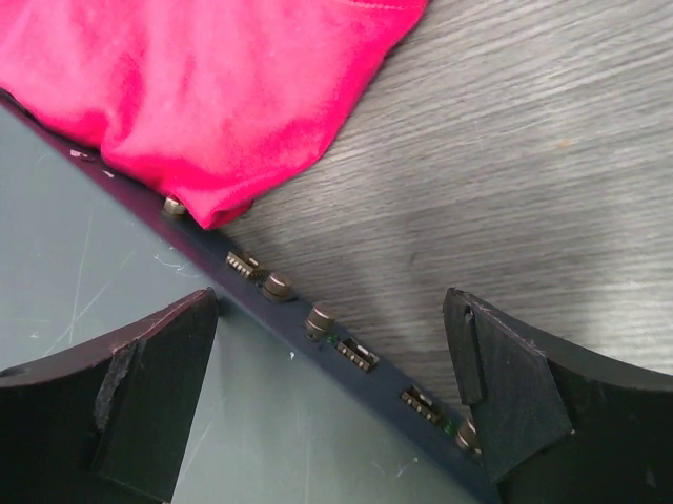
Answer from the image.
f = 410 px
Between the spot at pixel <635, 195> and the spot at pixel <282, 251>, the object deeper in the scene is the spot at pixel <282, 251>.
The spot at pixel <106, 423> is at a depth of eight centimetres.
For the spot at pixel <357, 87> versus the spot at pixel <630, 267>, closer to the camera is the spot at pixel <630, 267>.
The scene depth at the spot at pixel <578, 143> is fourteen centimetres.
The z-distance from the camera to the spot at pixel <522, 290> is fifteen centimetres.
The straight-line distance between the spot at pixel <357, 87> and the spot at pixel <522, 290> is ten centimetres.
The spot at pixel <282, 251> and the spot at pixel <630, 267> are fourteen centimetres apart.
